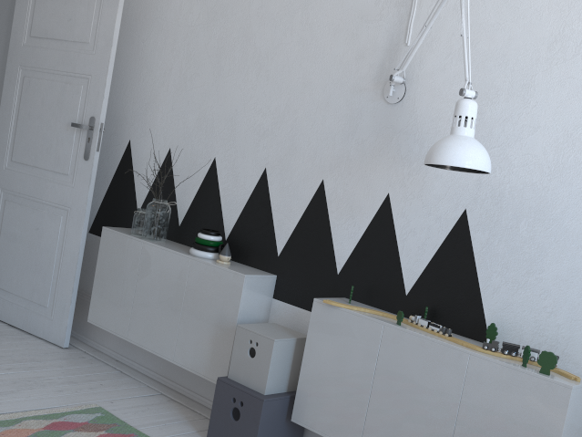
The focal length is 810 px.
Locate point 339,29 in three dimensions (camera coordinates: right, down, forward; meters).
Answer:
(0.18, -0.72, 3.09)

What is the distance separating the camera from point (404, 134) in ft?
9.37

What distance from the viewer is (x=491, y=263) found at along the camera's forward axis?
260 centimetres

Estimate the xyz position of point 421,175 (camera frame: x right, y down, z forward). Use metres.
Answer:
(0.45, -0.15, 2.80)

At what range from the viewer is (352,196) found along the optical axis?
9.84 ft

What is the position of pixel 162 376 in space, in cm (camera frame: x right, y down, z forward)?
(-57, 71, 361)

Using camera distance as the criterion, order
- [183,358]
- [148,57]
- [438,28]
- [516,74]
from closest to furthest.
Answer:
[516,74] → [438,28] → [183,358] → [148,57]

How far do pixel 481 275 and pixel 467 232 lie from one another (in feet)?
0.49

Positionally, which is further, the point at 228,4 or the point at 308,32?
the point at 228,4

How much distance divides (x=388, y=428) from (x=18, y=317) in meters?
2.24

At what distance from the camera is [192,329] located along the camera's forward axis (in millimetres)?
3283

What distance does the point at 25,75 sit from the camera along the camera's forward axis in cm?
413

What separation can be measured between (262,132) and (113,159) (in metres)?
1.03

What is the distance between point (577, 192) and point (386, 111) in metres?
0.78

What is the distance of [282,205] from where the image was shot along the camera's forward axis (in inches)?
127

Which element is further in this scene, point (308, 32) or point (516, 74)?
point (308, 32)

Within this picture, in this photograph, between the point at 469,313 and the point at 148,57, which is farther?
the point at 148,57

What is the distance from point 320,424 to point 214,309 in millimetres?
672

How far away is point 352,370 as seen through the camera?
8.94 feet

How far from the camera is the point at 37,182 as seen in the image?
403 cm

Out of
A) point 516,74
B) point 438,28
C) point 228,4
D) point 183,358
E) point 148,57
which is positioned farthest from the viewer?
point 148,57

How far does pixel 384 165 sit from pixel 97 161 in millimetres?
1552

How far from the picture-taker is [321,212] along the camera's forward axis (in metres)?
3.09
